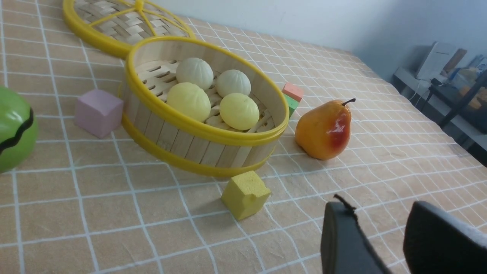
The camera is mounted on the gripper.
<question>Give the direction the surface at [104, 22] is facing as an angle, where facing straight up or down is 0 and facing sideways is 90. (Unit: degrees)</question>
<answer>approx. 14°</answer>
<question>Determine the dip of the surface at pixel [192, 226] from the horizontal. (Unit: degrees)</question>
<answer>approx. 0°</answer>
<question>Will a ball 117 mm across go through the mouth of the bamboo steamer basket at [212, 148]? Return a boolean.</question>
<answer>true</answer>
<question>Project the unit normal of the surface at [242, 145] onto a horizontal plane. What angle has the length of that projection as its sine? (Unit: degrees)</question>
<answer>approx. 89°</answer>
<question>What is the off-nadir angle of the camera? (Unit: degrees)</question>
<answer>approx. 57°</answer>
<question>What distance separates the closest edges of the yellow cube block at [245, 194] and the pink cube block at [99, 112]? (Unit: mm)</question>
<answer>approx. 140 mm</answer>
